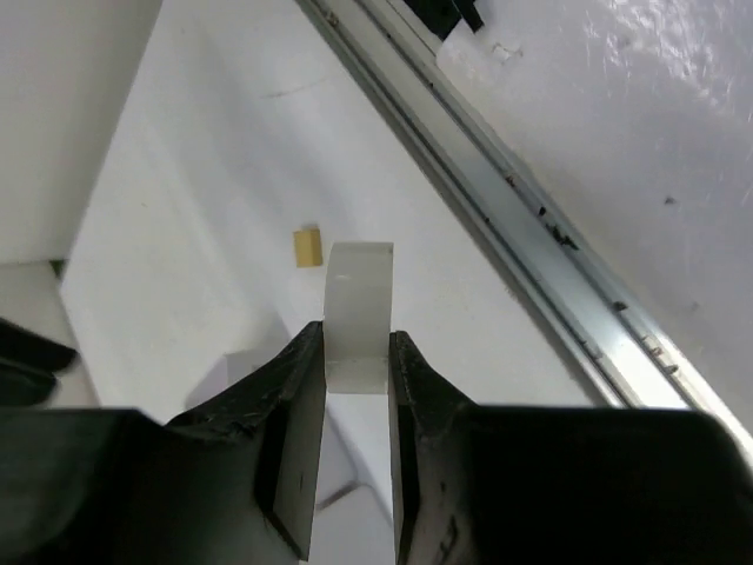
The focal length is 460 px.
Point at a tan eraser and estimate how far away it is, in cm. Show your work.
Location: (308, 247)
Opposite edges: (305, 227), (310, 266)
Size in pixels = sqrt((310 - 305)^2 + (266 - 227)^2) = 39 px
Physical size ≈ 3.4 cm
Depth = focal length * physical size / size in pixels = 460 * 3.4 / 39 = 40.1 cm
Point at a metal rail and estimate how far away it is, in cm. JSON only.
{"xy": [530, 212], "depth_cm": 28.7}
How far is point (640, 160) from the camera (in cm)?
23.9
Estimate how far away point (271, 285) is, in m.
0.45
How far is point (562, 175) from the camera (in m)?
0.26
